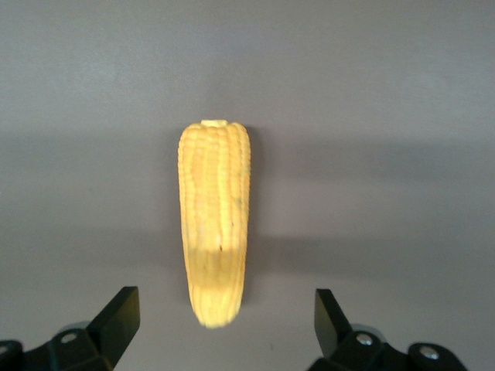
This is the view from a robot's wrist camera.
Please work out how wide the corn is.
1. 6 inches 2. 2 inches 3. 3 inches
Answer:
2
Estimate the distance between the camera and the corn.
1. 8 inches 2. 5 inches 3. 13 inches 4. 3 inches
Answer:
1
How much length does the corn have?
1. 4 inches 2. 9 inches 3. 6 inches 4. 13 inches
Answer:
3
